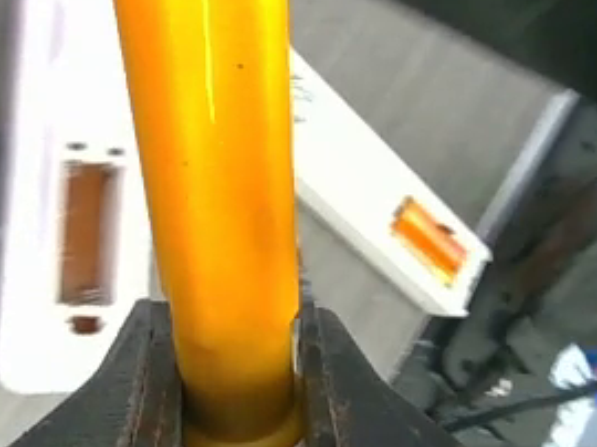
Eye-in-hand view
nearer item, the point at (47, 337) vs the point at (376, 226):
the point at (47, 337)
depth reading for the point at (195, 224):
3.5 inches
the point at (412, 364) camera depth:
15.2 inches
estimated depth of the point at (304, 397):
4.8 inches
